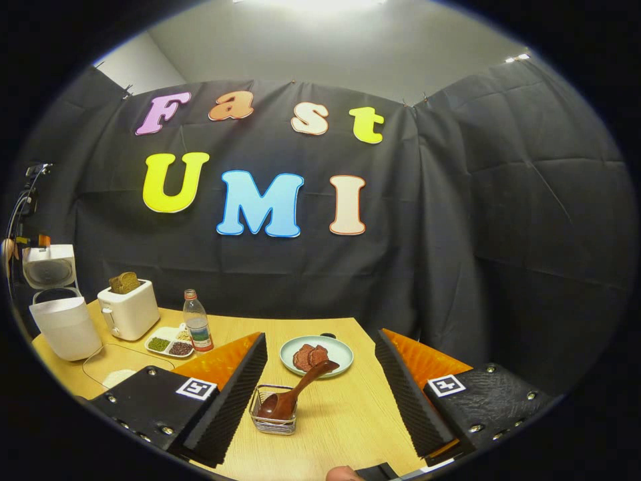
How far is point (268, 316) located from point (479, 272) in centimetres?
90.3

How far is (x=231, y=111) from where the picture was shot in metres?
0.787

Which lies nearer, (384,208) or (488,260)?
(488,260)

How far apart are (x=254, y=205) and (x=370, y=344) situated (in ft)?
2.392

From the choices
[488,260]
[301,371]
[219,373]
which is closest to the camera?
[219,373]

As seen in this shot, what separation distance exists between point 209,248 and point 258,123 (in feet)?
2.223

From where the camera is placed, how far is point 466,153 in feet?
2.461

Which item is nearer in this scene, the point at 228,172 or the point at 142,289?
the point at 142,289

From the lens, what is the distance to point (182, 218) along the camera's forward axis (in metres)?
0.766

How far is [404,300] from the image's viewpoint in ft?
2.931

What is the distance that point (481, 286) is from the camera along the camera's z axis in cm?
64.8

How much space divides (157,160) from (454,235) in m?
1.370

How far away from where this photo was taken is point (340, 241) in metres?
0.912

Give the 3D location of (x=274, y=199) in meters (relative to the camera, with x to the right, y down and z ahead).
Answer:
(-0.192, -0.194, 0.861)

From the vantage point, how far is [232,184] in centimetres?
82.1

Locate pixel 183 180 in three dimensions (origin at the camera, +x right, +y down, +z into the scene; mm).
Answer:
(-593, -296, 755)

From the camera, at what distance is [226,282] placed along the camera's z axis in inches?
32.06

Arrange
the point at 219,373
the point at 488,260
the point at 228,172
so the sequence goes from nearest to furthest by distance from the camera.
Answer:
the point at 219,373 → the point at 488,260 → the point at 228,172

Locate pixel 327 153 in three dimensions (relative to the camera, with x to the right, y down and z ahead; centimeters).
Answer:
(3.3, -45.2, 91.6)

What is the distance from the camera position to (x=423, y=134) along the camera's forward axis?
1.007 m

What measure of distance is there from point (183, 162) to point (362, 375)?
1.097m

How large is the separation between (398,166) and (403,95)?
0.820 metres

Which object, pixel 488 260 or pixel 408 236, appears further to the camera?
pixel 408 236
